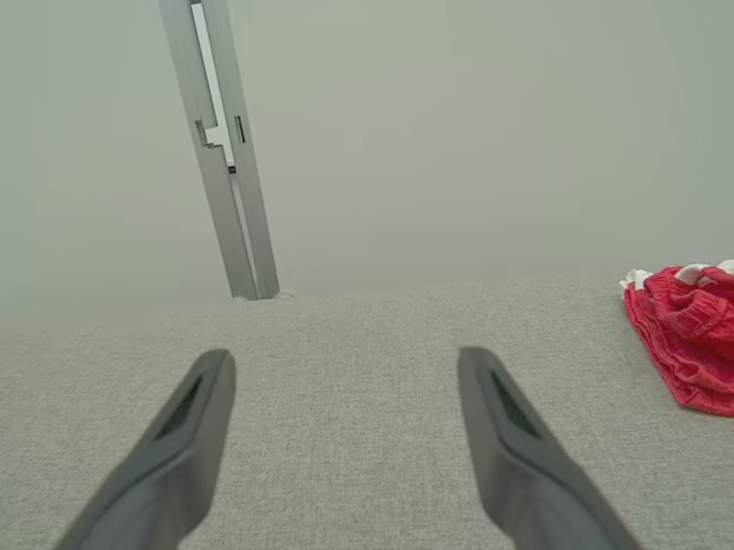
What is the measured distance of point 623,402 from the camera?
0.32 m

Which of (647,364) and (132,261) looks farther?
(132,261)

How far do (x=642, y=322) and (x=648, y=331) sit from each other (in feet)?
0.04

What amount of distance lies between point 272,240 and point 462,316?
44.6 cm

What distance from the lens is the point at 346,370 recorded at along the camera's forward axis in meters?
0.38

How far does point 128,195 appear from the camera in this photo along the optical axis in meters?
0.80

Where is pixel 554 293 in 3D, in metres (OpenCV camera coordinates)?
(0.152, 0.016, 0.468)

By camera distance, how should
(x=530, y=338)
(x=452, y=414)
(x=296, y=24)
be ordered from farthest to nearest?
(x=296, y=24), (x=530, y=338), (x=452, y=414)

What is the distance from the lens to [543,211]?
807 millimetres

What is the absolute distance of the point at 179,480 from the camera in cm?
7.7

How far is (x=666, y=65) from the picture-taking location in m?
0.74

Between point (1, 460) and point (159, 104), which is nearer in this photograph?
point (1, 460)

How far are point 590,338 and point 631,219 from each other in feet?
1.60

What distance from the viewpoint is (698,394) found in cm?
31.1

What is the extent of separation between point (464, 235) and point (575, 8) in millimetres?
306

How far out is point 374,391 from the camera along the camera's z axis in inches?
13.76

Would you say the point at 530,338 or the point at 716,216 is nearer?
the point at 530,338

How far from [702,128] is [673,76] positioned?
0.270 ft

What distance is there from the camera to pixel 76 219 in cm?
80.6

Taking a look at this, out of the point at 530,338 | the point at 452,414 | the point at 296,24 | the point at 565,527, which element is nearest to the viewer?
the point at 565,527

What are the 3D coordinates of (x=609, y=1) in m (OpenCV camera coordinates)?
(0.289, -0.326, 0.710)

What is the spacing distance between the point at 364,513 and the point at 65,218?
2.400 ft

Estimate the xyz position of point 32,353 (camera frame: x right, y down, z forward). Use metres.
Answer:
(-0.286, 0.066, 0.452)
